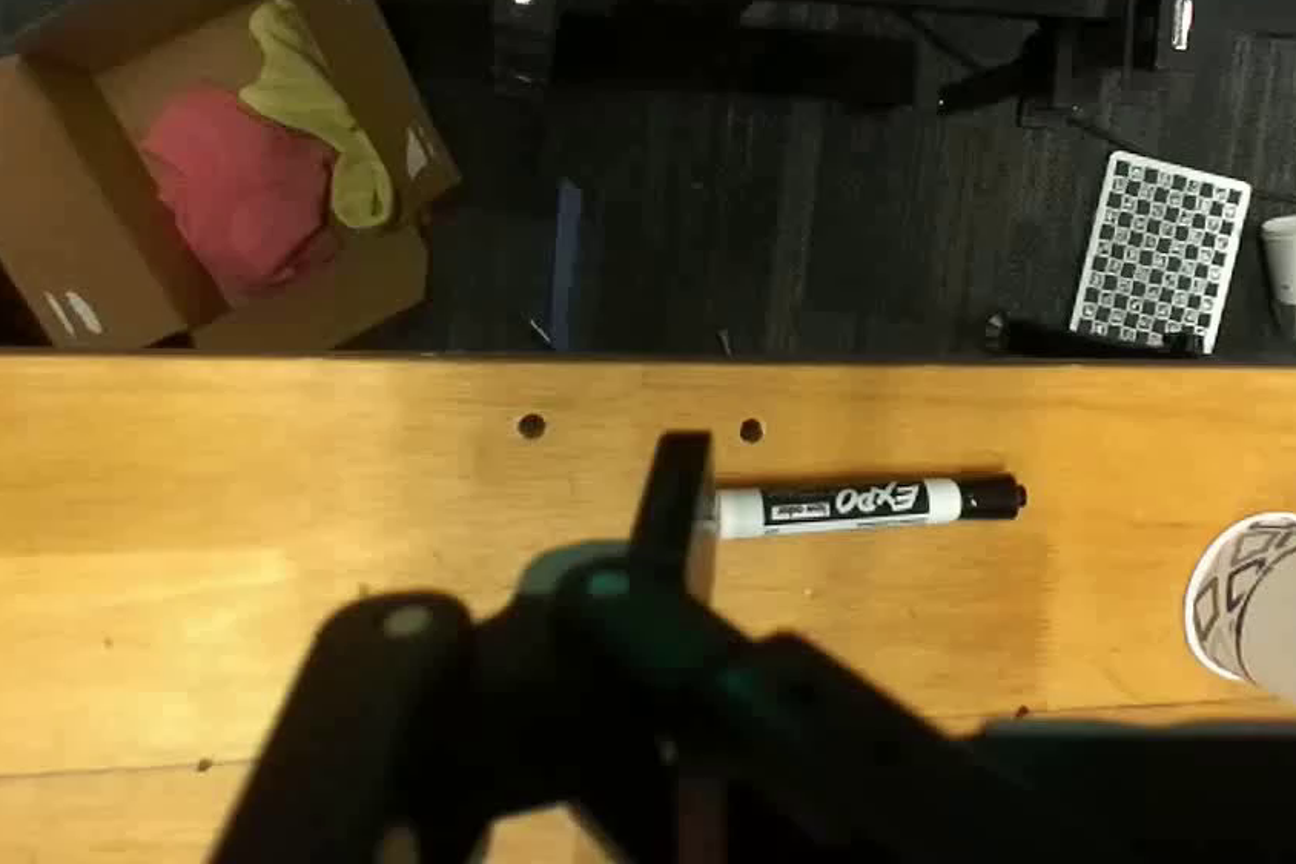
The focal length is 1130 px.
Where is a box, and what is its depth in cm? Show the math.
Position in the image: (34, 117)
Opposite edges: (2, 265), (408, 78)
Apparent size = √((408 − 2)² + (265 − 78)²) = 447 px
True size ≈ 39.3 cm
Distance = focal length × true size / apparent size = 1130 × 39.3 / 447 = 99.3 cm
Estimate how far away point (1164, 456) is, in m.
0.47
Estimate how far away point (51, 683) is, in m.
0.39
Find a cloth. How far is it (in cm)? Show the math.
Position in the image: (292, 94)
Opposite edges: (250, 22), (367, 228)
Apparent size = √((367 − 250)² + (228 − 22)²) = 237 px
True size ≈ 24.7 cm
Distance = focal length × true size / apparent size = 1130 × 24.7 / 237 = 117.8 cm
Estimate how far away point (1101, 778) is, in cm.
8.9
